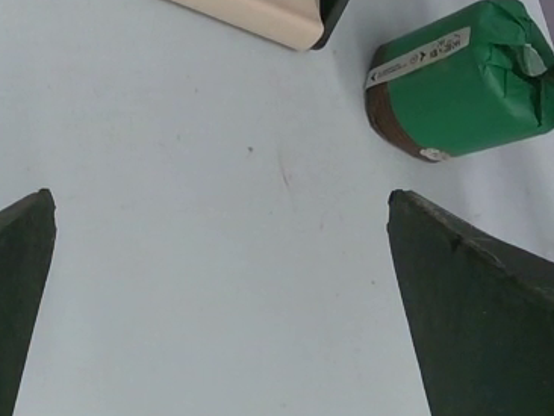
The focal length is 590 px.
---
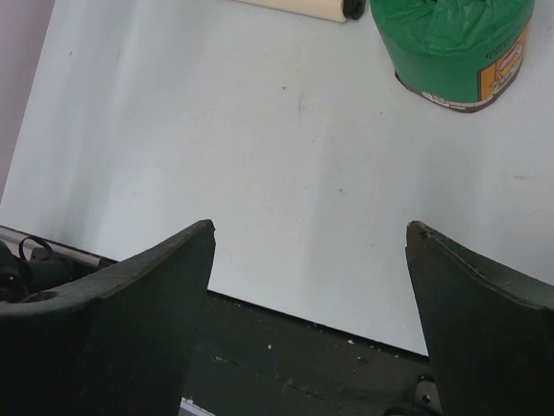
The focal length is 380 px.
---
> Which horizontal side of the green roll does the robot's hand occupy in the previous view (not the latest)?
Left.
